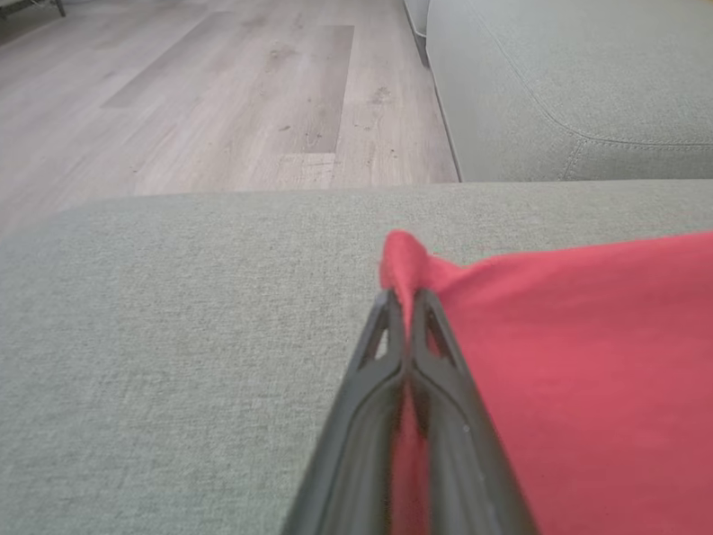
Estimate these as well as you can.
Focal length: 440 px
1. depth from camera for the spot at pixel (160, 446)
roughly 0.16m
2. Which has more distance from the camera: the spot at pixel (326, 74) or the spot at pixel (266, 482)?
the spot at pixel (326, 74)
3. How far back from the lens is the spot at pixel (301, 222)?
roughly 0.27m
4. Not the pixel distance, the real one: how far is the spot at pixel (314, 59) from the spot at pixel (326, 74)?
roughly 0.17m
